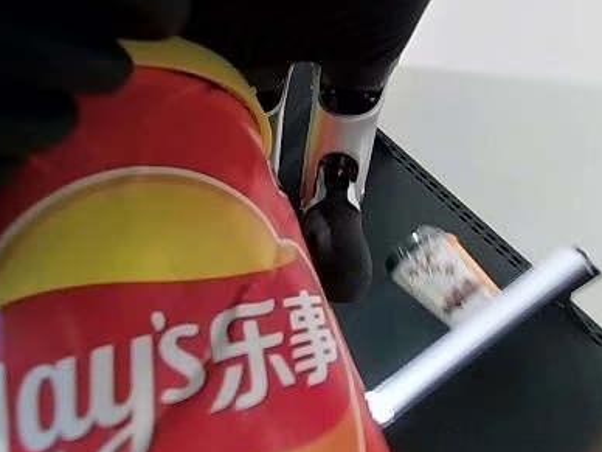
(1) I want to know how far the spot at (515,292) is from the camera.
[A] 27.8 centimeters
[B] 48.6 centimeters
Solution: B
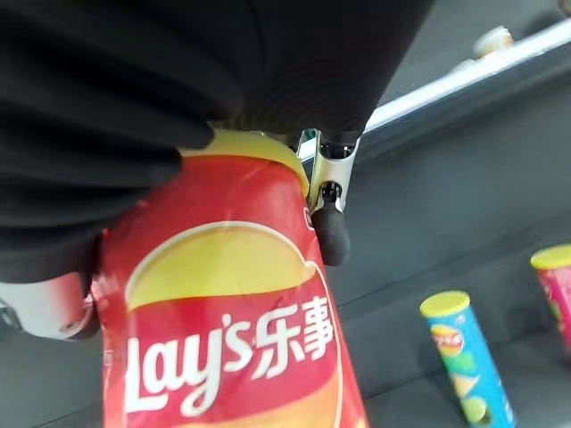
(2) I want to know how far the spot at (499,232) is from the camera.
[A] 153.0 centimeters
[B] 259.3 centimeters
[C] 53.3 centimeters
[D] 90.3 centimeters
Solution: C
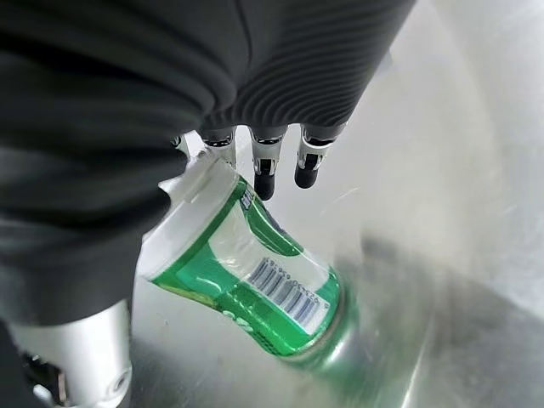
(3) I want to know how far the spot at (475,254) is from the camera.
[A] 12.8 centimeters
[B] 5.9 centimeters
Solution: A
